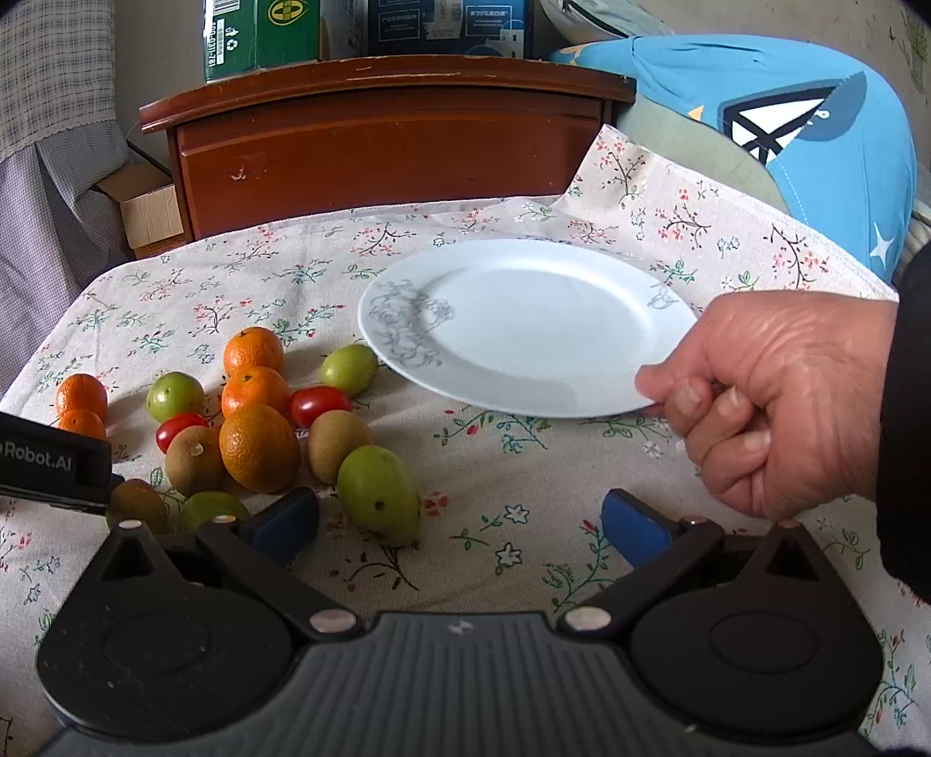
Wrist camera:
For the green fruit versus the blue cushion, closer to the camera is the green fruit.
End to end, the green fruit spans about 3.6 cm.
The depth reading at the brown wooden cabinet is 35.8 cm.
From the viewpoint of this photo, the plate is 24.8 cm away.
